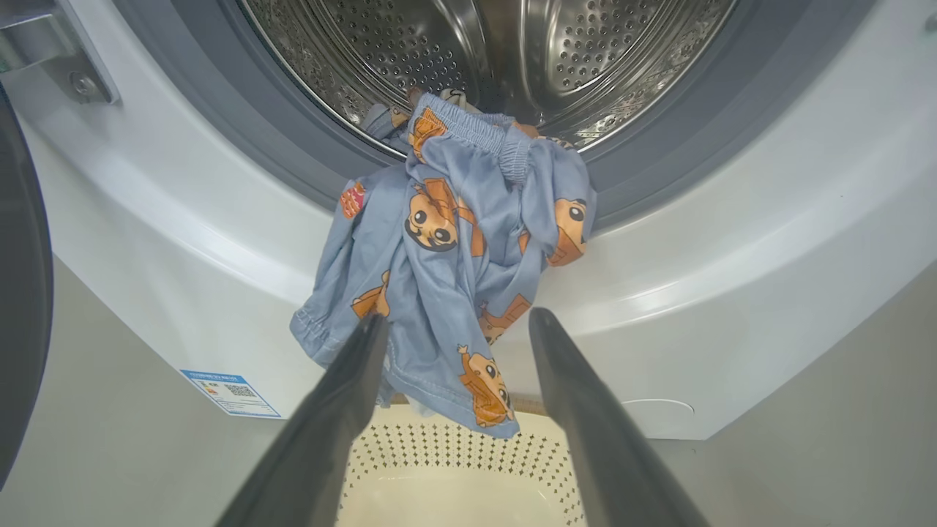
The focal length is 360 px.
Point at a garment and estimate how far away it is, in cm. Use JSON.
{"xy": [454, 225], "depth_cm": 18.9}
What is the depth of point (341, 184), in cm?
22.3
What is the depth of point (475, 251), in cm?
19.3
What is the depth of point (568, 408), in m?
0.072
